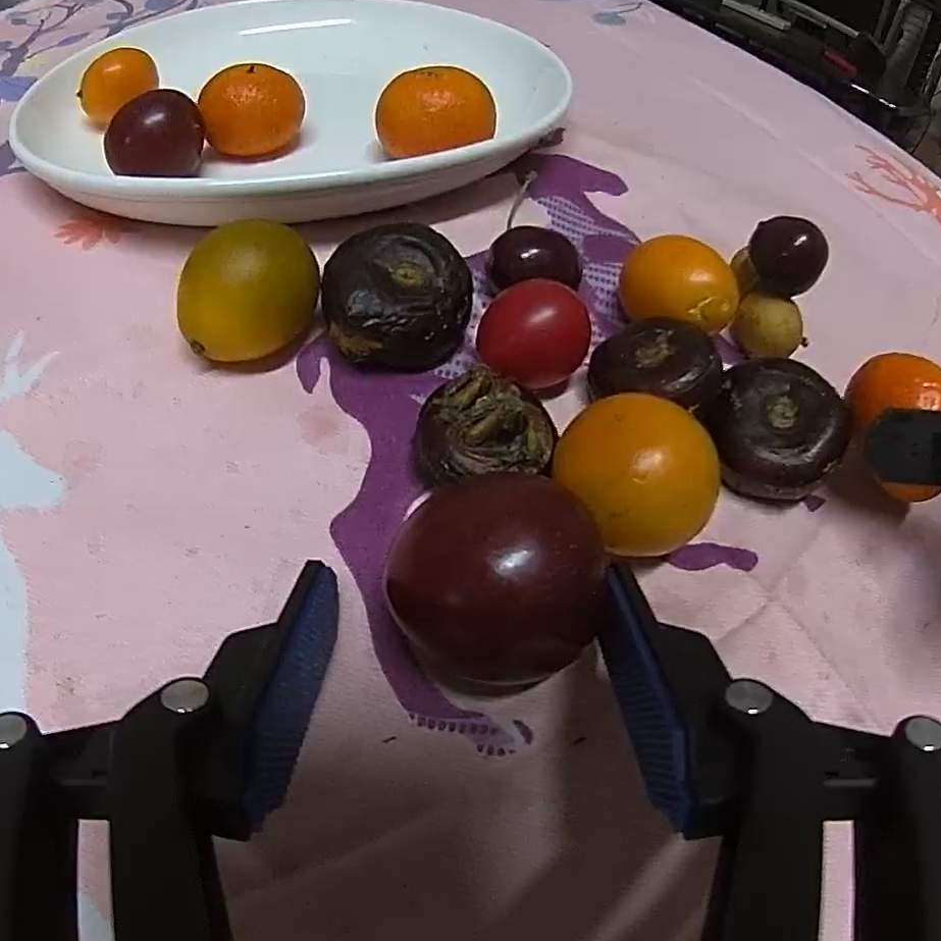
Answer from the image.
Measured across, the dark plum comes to 4 cm.
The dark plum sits 10 cm from the camera.
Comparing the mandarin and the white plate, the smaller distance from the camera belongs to the mandarin.
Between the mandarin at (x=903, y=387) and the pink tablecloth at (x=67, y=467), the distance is 22 cm.
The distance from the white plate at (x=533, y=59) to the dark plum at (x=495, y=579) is 28 cm.
